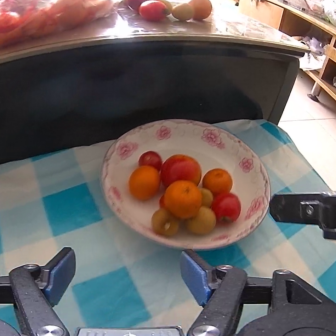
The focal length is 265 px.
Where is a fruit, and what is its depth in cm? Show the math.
Pixel: (181, 187)
Edges: (173, 216), (192, 181)
Apparent size = sqrt((192 - 173)**2 + (216 - 181)**2) = 40 px
True size ~ 3.4 cm
Depth = focal length * true size / apparent size = 265 * 3.4 / 40 = 22.5 cm
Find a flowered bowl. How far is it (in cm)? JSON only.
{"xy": [254, 167], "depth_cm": 28.1}
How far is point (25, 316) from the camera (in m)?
0.067
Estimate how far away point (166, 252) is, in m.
0.251
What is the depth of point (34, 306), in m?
0.072
